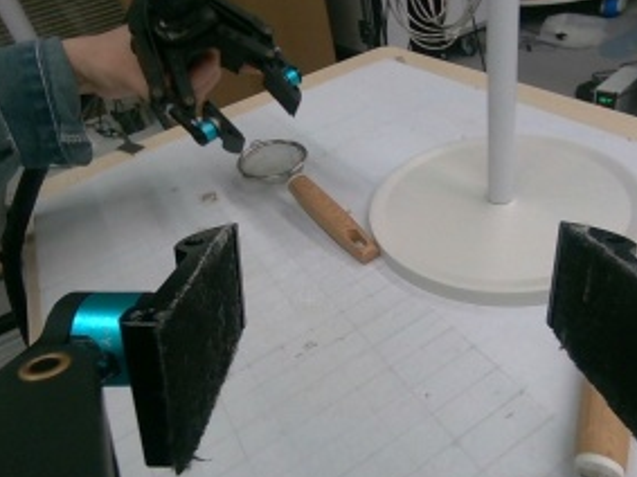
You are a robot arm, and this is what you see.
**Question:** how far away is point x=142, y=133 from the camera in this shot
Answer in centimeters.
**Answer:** 218.7 cm

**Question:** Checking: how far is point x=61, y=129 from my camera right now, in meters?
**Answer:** 0.421 m

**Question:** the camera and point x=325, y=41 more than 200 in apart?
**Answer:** No

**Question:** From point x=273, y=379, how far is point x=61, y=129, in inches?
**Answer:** 11.2 in

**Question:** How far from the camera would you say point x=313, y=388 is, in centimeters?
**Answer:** 29.2 cm

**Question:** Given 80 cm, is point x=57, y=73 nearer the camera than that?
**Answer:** Yes

